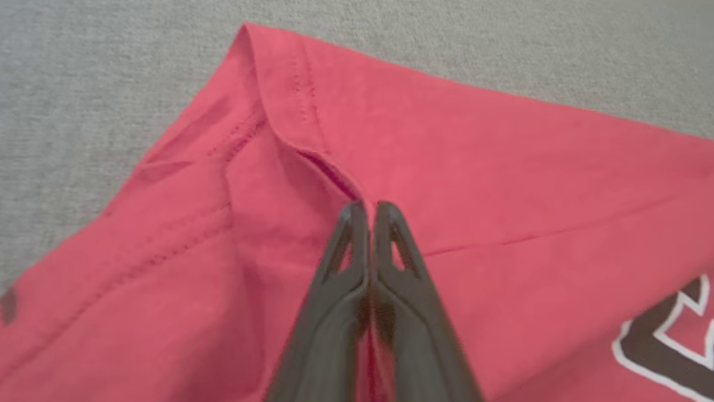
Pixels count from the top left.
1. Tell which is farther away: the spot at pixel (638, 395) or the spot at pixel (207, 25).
That's the spot at pixel (207, 25).
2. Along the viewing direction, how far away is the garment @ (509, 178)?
I'd say 147 mm.
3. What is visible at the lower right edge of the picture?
It is part of a dark printed design with a white outline.
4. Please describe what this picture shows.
A dark two-fingered gripper is positioned over a red fabric garment with visible stitching, which lies on a grey textured surface.
